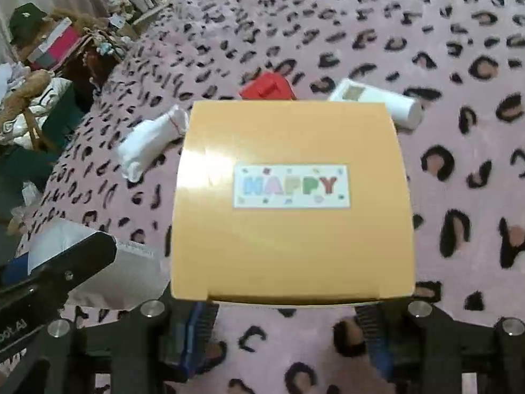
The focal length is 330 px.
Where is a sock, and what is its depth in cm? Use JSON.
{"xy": [150, 142], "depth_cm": 43.1}
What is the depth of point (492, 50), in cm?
30.4
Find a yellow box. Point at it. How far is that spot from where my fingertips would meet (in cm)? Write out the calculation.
Where the fingertips would meet: at (287, 247), depth ≈ 12.9 cm
Yellow box: at (292, 201), depth ≈ 7.8 cm
Forward = object depth − fingertip depth = 7.8 − 12.9 = -5.1 cm
Right of the fingertips ≈ 0.1 cm
Down from the fingertips ≈ -2.6 cm
Distance = √(forward² + right² + down²) = √((-5.1)² + 0.1² + (-2.6)²) = 5.7 cm
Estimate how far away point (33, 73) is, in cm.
98.3
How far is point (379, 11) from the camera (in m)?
0.452
